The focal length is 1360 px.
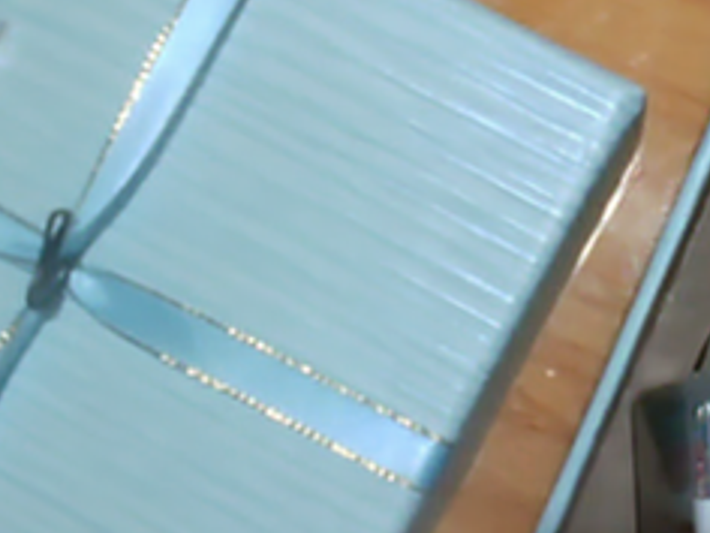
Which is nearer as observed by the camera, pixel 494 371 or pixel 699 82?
pixel 494 371

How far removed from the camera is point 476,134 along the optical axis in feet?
0.764

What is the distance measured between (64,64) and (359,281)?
64mm

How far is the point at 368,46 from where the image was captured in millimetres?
238

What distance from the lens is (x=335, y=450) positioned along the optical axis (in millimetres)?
230

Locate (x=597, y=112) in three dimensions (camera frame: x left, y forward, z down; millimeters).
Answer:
(-41, 229, -26)

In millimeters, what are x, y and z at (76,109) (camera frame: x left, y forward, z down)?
(47, 246, -27)

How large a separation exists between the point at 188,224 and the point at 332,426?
4.2 centimetres

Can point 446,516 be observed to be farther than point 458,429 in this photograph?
Yes

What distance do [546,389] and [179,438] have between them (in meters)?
0.069

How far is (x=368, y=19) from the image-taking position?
23.9 centimetres

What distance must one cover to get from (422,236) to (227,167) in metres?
0.036

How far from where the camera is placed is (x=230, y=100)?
0.792 feet

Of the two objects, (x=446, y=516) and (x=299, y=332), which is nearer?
(x=299, y=332)

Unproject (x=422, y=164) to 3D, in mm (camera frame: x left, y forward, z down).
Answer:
(-11, 234, -17)

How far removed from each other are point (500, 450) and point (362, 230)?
0.054m

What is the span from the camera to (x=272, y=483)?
0.231 metres

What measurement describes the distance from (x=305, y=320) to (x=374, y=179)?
0.088 feet

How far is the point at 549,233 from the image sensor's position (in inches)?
8.99

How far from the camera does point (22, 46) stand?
0.249 meters

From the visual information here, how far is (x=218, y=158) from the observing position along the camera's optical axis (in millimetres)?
240
